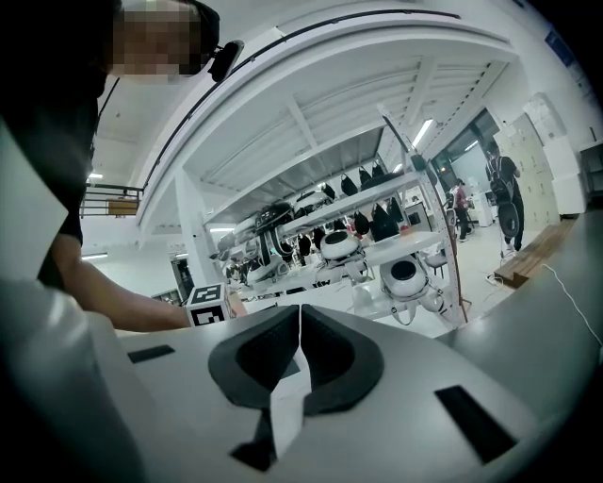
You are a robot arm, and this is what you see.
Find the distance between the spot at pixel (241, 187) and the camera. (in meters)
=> 2.913m.
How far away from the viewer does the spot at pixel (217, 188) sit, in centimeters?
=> 244.3cm.
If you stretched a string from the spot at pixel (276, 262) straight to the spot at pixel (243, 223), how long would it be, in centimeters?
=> 48.5cm.
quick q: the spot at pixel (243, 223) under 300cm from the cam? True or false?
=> True.
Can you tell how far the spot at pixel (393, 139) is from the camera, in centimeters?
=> 253.9cm.
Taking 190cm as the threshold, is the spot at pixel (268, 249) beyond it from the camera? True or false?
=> False.
